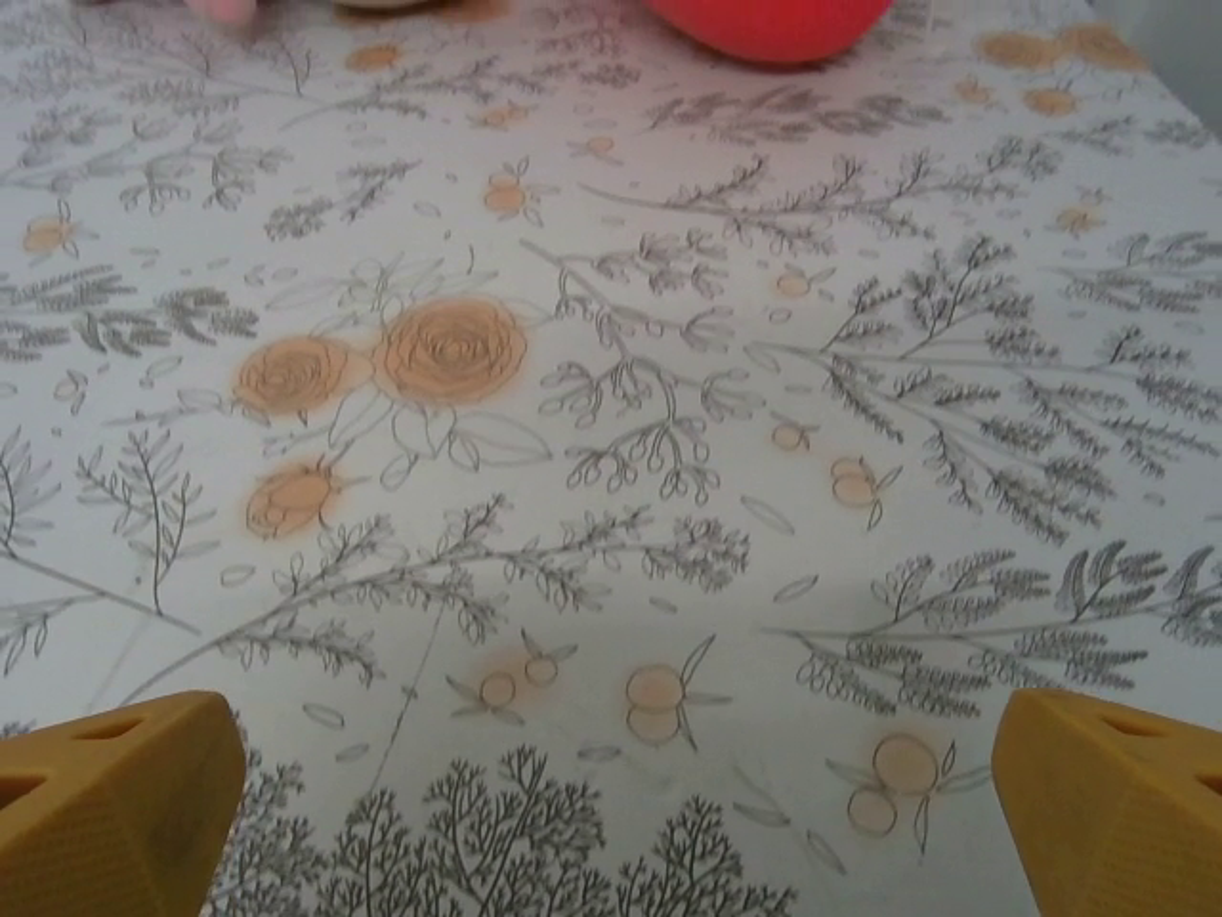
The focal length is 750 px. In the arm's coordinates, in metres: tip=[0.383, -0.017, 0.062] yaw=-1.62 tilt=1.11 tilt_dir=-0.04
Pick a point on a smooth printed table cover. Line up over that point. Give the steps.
Smooth printed table cover: pixel (617, 434)
Spot straight below the gripper: (620, 819)
Offset right in the picture ≈ 0.000 m
Offset up in the picture ≈ 0.085 m
Picture right, in the arm's axes = (cos(yaw), sin(yaw)) = (cos(-1.62), sin(-1.62)) = (-0.049, -0.999)
Picture up, in the arm's axes = (-sin(yaw), cos(yaw)) = (0.999, -0.049)
Move = offset right · picture right + offset up · picture up = 0.000 · (-0.049, -0.999) + 0.085 · (0.999, -0.049) = (0.085, -0.004) m
New position = tip + move = (0.383, -0.017) + (0.085, -0.004) = (0.468, -0.021) m
Length of the move = √(0.085² + (-0.004)²) = 0.085 m
Lined up before the move (within 0.02 m)? 0.085 ≥ 0.02, so no
